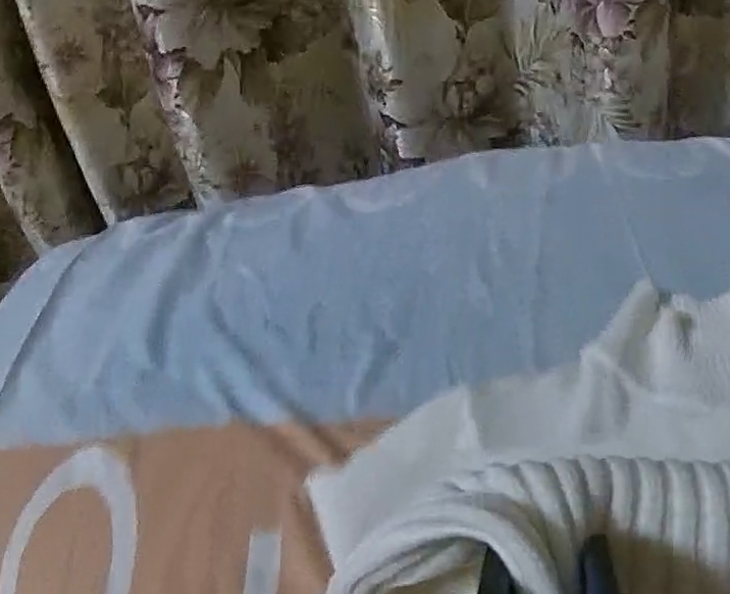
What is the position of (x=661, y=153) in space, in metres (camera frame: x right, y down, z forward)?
(0.215, -0.114, 0.426)

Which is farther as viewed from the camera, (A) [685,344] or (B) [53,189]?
(B) [53,189]

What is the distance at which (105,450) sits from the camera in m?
0.331

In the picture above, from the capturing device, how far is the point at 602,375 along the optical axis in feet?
0.875

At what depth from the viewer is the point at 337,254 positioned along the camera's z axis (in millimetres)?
413

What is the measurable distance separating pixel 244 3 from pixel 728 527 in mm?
641

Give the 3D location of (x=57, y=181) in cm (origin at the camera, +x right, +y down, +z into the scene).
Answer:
(-38.4, -14.9, 69.7)

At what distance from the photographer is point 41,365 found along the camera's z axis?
408mm

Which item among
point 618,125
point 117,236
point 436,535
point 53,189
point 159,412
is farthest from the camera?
point 53,189

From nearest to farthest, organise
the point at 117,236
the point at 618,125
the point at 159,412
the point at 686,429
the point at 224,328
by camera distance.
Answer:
the point at 686,429 < the point at 159,412 < the point at 224,328 < the point at 117,236 < the point at 618,125

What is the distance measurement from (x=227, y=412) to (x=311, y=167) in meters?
0.462

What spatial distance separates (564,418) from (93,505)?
0.811ft

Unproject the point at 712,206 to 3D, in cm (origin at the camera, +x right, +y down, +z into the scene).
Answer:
(22.4, -6.6, 36.6)

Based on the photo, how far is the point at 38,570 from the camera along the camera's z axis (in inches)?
11.00

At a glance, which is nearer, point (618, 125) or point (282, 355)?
point (282, 355)

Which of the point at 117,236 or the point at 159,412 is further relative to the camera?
the point at 117,236

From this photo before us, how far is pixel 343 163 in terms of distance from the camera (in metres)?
0.758

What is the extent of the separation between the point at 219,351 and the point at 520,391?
18.5 cm

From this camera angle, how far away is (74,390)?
1.241 ft

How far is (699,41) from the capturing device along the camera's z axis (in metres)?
0.577

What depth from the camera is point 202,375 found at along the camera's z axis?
0.356m

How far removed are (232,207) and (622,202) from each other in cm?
29.5

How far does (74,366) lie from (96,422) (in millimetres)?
64
